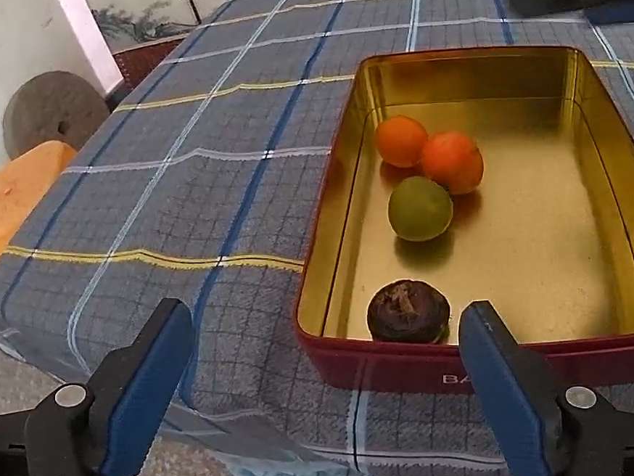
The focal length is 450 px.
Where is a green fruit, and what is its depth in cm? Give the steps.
Position in the image: (420, 210)
Edge pixels: (388, 208), (453, 208)
Span in the image = 453 - 388 = 65 px
Real span ≈ 3.7 cm
Depth = focal length · real span / span in the image = 450 · 3.7 / 65 = 25.6 cm
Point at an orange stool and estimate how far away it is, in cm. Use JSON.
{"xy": [9, 194], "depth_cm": 75.9}
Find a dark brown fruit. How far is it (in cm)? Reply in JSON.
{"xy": [408, 312], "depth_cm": 19.7}
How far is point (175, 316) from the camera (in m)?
0.10
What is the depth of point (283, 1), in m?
0.63
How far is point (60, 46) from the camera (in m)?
1.52
